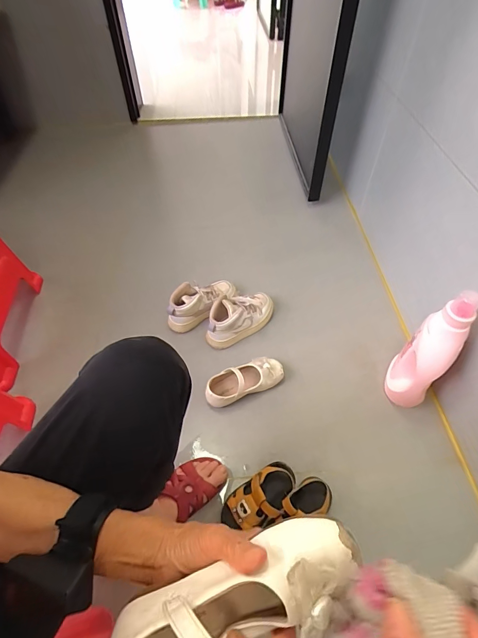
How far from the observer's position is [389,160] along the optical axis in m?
1.008

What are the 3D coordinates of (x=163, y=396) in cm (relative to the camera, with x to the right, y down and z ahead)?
(-8.2, 8.4, 37.9)

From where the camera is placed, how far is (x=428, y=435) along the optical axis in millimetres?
751

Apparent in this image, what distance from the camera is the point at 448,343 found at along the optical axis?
2.018ft

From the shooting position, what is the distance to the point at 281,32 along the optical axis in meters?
2.153

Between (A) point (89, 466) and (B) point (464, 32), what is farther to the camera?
(B) point (464, 32)

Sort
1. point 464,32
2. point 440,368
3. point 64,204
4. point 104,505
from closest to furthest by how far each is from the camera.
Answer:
point 104,505 → point 440,368 → point 464,32 → point 64,204

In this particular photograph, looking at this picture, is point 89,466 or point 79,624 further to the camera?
point 79,624

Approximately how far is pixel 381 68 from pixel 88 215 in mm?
1235

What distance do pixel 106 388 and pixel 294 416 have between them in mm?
498

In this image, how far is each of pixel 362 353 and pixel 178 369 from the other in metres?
0.603

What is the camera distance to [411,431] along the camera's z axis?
756mm

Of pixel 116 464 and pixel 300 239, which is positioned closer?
pixel 116 464

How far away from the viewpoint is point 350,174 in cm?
118.0

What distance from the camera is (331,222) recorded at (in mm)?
1301

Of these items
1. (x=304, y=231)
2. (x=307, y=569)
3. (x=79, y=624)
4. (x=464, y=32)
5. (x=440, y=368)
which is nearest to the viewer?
(x=307, y=569)

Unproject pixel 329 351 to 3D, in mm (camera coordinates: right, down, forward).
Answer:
(223, 80, 858)

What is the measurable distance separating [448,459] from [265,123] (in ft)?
4.881

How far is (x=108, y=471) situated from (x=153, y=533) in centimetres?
9.5

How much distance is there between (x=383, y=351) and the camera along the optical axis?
871mm

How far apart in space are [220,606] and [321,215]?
1244mm

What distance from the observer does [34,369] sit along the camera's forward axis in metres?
0.821

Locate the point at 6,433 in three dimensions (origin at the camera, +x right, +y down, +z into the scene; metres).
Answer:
(-0.453, 0.223, 0.681)
